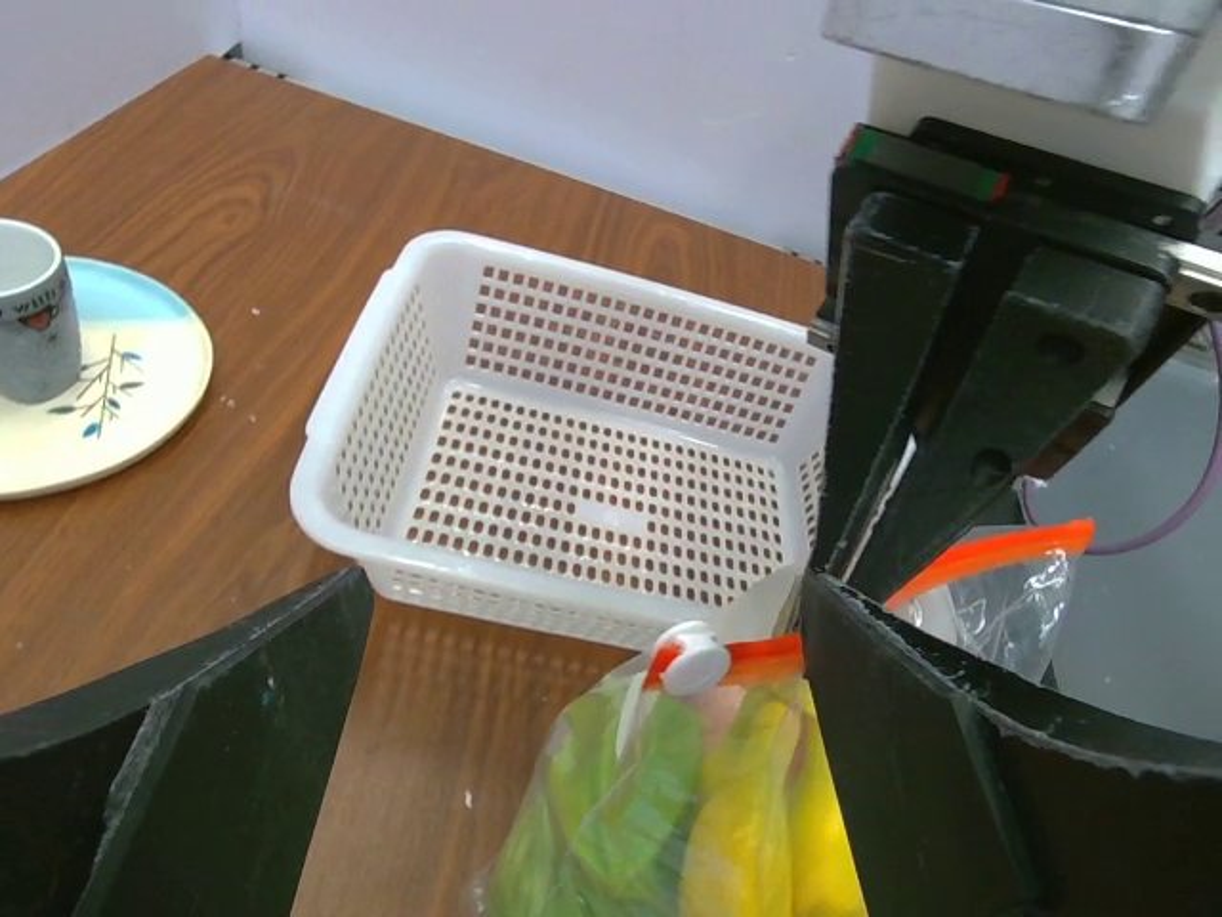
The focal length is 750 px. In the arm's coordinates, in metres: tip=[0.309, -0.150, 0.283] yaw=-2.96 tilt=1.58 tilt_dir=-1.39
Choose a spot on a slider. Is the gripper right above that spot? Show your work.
Slider: at (688, 660)
Going straight down, the gripper lands at: (463, 898)
Gap right in the picture: about 0.027 m
Gap up in the picture: about -0.005 m, after correcting for the viewing angle (in raw pixels, the point is above the landing spot)
Picture right, in the arm's axes = (cos(yaw), sin(yaw)) = (cos(-2.96), sin(-2.96)) = (-0.984, -0.181)
Picture up, in the arm's axes = (-sin(yaw), cos(yaw)) = (0.181, -0.984)
Move = gap right * picture right + gap up * picture up = 0.027 * (-0.984, -0.181) + (-0.005) * (0.181, -0.984) = (-0.027, 0.000) m
Target = tip + move = (0.309, -0.150) + (-0.027, 0.000) = (0.282, -0.150) m
Distance to move = sqrt((-0.027)^2 + 0.000^2) = 0.027 m
Lined up (within 0.02 m)? 0.027 >= 0.02, so no
